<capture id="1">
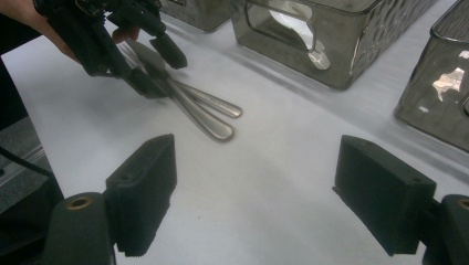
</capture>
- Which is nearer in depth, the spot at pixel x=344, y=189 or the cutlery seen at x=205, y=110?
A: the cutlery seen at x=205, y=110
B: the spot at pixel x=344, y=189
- B
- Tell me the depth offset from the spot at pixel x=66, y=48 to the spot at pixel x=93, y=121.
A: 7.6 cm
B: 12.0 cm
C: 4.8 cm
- C
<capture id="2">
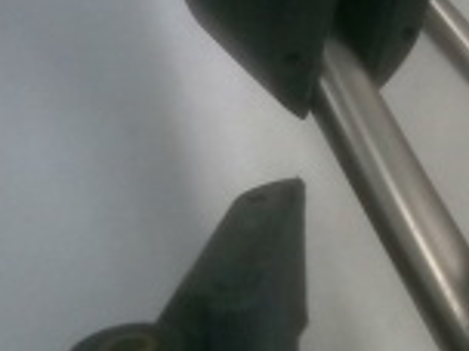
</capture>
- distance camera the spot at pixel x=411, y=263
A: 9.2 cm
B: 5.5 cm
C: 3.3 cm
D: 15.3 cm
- A
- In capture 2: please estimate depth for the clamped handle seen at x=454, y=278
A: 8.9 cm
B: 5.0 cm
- A
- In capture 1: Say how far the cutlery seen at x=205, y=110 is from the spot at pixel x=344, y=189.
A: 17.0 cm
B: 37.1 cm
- A
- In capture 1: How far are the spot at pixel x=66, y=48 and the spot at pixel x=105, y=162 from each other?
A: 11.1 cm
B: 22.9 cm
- A
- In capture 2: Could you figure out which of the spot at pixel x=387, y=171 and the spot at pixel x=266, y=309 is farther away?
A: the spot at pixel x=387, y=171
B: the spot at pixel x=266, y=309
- A
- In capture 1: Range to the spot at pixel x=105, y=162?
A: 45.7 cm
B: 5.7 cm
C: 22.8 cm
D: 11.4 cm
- C
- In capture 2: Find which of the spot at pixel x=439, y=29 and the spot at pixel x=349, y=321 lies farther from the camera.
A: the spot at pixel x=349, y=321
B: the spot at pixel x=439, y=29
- B
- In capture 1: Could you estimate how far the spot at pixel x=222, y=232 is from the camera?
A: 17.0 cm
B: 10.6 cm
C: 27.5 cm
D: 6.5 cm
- A
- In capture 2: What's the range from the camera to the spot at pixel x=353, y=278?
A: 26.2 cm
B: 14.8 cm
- B
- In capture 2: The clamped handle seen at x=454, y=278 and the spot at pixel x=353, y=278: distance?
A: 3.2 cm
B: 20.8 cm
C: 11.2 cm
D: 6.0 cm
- D
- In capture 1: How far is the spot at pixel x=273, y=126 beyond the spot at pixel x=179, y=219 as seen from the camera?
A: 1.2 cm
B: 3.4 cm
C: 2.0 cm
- B
